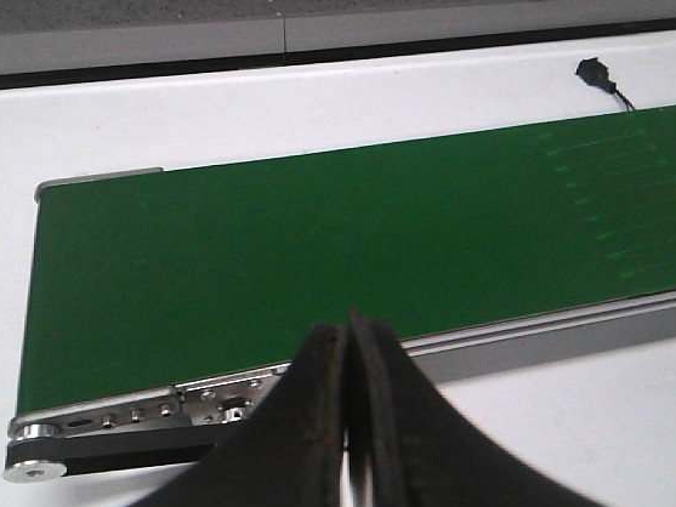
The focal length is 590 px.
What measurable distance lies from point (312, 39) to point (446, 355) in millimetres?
339

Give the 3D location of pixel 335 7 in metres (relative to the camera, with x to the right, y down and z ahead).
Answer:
(-0.002, -0.218, 0.519)

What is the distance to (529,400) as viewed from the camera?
38.1 cm

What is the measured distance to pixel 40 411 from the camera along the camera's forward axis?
29.8 cm

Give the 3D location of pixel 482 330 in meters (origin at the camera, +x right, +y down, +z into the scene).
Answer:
(0.081, 0.043, 0.337)

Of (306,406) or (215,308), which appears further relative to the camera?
(215,308)

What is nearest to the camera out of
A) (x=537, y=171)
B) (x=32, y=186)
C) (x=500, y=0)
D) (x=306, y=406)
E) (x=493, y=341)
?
(x=306, y=406)

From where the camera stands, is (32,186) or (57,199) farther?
(32,186)

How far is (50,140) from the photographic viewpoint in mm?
494

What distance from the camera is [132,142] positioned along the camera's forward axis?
1.628ft

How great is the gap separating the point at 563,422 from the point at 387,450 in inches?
13.34

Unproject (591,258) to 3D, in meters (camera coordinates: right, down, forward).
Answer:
(0.153, 0.003, 0.360)

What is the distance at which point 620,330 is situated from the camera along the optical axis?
1.263ft

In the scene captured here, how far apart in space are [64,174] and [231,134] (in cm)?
13.5

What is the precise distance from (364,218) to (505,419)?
152 mm

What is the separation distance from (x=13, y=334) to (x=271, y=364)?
7.60 inches

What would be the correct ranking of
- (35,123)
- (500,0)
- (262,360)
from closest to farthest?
(262,360)
(35,123)
(500,0)

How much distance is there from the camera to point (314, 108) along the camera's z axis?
528 millimetres

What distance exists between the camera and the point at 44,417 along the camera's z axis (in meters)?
0.30

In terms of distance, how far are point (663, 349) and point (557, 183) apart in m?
0.13

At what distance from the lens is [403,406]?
0.08m

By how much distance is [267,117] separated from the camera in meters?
0.52

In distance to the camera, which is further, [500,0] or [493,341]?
[500,0]
